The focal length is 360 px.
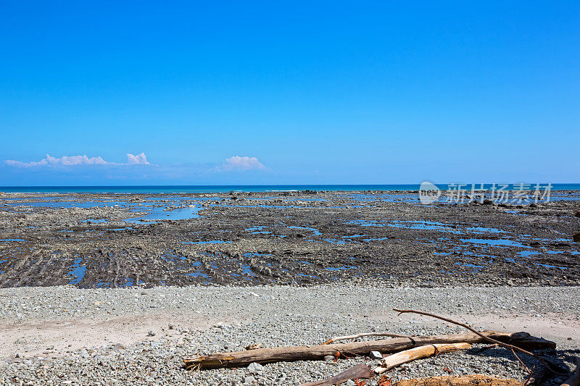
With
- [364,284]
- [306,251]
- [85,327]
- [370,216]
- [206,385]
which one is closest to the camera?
[206,385]

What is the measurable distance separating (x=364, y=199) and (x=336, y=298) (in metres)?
62.5

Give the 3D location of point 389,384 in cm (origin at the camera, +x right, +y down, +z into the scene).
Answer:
(157, 303, 575)

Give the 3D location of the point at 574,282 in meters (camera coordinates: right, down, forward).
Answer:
(11.28, 3.53, 14.45)

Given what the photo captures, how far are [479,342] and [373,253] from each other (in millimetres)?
12289

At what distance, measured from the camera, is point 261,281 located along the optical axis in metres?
14.5

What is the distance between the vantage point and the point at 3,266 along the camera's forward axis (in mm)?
16344

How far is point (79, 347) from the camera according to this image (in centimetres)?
727

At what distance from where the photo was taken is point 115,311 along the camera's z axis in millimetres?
9781

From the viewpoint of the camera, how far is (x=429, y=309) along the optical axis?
33.9ft

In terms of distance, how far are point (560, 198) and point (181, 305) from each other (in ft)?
273

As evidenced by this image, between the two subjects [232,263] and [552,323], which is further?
[232,263]

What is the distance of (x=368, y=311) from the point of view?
10.1 metres

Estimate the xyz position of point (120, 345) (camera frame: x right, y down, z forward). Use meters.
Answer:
(-3.40, 3.07, 7.31)

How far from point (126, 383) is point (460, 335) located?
6241 millimetres

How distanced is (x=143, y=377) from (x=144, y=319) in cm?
335

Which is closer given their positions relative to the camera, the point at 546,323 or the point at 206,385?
the point at 206,385

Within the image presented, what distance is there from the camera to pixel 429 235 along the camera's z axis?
2598cm

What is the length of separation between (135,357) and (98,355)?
0.75 meters

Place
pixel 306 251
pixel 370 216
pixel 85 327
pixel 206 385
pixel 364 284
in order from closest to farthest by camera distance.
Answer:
pixel 206 385, pixel 85 327, pixel 364 284, pixel 306 251, pixel 370 216

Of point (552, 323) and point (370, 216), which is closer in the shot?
point (552, 323)

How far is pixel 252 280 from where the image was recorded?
14.5 m

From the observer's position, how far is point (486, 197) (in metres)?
77.0
